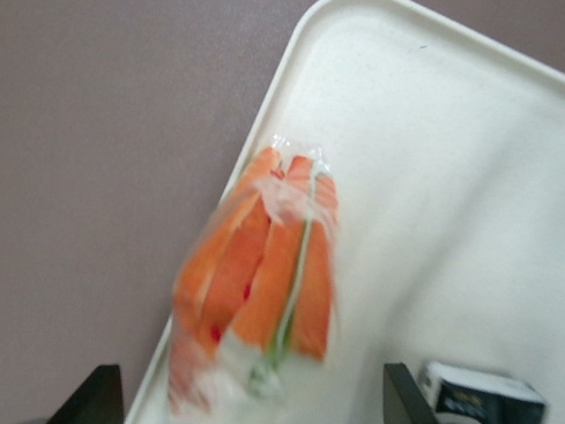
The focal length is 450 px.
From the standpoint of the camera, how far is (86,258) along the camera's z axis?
0.230 meters

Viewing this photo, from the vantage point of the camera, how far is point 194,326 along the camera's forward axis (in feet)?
0.473

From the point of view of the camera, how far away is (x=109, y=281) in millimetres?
231

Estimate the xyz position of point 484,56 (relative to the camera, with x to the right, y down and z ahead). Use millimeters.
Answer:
(97, -75, 212)

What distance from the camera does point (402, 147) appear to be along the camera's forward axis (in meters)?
0.218

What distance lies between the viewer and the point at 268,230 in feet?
0.484

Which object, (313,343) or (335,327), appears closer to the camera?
(313,343)

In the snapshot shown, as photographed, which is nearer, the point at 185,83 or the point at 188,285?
the point at 188,285

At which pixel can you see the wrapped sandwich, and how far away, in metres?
(257, 284), 0.141 metres

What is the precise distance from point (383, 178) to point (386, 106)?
35 mm

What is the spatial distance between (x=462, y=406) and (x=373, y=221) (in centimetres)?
9.6

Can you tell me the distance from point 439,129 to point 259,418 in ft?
0.576

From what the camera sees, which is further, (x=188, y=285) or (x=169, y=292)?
(x=169, y=292)

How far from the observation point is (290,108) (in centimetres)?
21.7

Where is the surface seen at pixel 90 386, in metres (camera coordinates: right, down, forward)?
(-0.054, 0.049, 0.123)

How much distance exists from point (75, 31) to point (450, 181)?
0.650 feet

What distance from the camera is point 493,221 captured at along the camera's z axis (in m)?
0.222

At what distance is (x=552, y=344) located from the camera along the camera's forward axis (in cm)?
22.9
